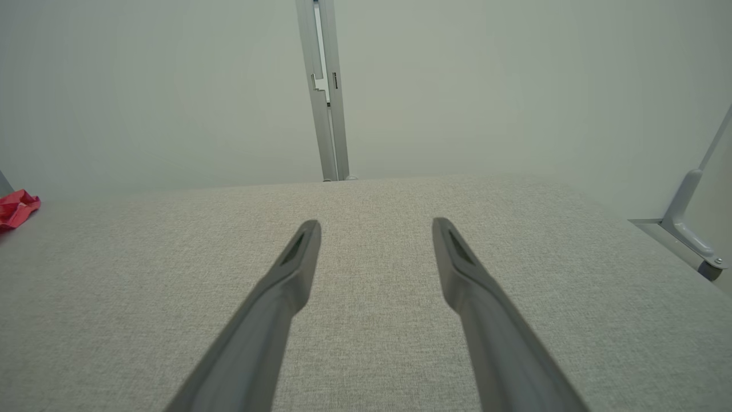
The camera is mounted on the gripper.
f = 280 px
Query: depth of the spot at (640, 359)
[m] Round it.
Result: 0.19 m.
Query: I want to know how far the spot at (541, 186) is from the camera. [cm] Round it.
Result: 43 cm.
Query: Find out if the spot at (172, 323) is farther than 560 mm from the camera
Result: No.
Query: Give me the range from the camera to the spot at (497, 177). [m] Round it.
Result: 0.46 m.
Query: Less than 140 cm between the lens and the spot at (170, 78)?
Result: Yes.
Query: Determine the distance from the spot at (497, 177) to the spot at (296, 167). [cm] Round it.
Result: 51 cm.
